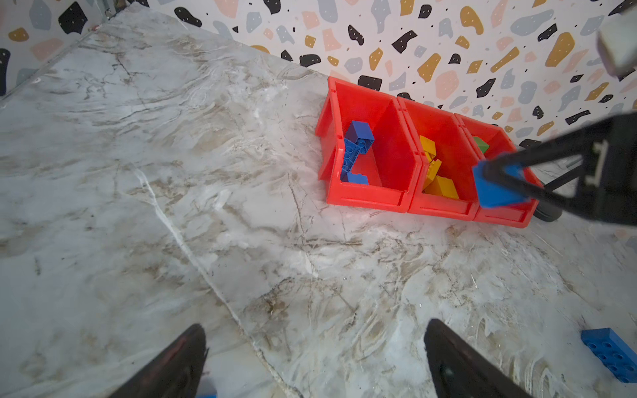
If the camera may only move in a straight line, which of the square blue lego near (494, 195) or the square yellow brick near (436, 165) is the shorter trip to bump?

The square blue lego

In photo terms, if a rope tied to the square blue lego near (494, 195) is pulled leftwards, does the square blue lego near (494, 195) move away from the centre or toward the centre?

Toward the centre

Suppose a depth sensor's output is colored so far things are bright and near things are dark. Which of the square yellow brick near (436, 165) or the square blue lego near (494, 195) shows up brighter?

The square yellow brick

